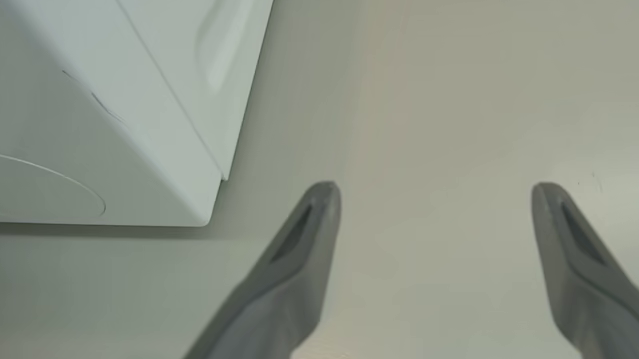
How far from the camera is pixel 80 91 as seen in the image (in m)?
0.252

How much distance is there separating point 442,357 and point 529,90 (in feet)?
0.886

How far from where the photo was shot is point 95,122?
0.896ft

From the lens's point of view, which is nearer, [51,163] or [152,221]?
[51,163]

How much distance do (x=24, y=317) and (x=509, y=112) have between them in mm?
425

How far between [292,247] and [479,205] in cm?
32.6

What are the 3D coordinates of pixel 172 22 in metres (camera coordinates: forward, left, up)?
(0.324, 0.090, 0.097)

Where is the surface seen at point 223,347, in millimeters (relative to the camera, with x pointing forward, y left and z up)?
(71, 13, -23)

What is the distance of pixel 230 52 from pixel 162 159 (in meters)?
0.142

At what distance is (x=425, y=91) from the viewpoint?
468 mm

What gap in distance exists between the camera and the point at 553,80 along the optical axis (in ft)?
1.488

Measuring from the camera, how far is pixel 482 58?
483 mm

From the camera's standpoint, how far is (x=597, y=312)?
72 mm

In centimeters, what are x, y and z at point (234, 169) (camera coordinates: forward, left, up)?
(44.5, 7.4, 0.9)

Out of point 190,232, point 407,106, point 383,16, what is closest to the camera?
point 190,232

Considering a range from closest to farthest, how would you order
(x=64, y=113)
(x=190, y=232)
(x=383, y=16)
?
(x=64, y=113) < (x=190, y=232) < (x=383, y=16)

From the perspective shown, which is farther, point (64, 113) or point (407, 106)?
point (407, 106)

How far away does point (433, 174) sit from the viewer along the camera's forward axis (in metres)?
0.415

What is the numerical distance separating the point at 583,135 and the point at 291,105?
0.899 feet

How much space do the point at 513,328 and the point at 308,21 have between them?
0.380m

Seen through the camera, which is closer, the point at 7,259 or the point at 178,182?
the point at 178,182

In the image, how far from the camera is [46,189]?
13.50 inches

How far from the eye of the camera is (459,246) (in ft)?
1.228
